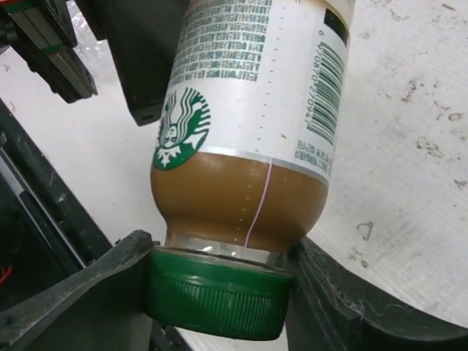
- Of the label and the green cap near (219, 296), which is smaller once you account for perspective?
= green cap
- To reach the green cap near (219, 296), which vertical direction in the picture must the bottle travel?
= down
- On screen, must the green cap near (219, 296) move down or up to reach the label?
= up
